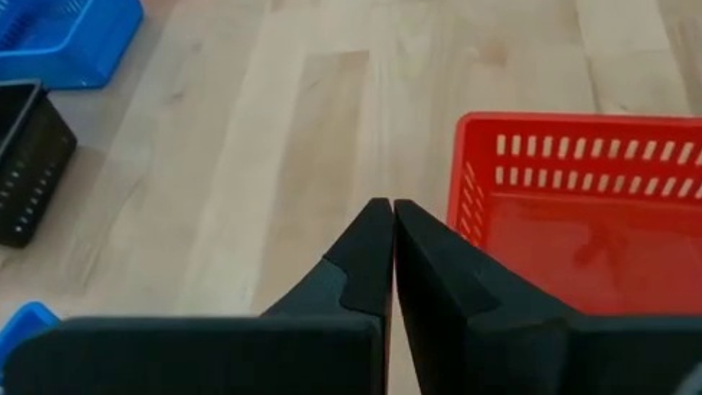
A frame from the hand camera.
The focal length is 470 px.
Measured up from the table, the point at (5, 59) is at 5.3 cm.
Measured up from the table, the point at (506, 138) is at 4.5 cm.
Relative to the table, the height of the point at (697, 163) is 3.2 cm.
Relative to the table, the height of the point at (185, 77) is 0.0 cm.
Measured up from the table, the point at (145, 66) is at 0.0 cm.
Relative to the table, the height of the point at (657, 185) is 1.6 cm.
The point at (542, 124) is 5.5 cm above the table.
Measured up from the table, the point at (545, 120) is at 5.6 cm.
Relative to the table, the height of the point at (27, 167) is 3.7 cm.
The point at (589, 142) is 4.4 cm above the table.
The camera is 24.1 cm above the table.
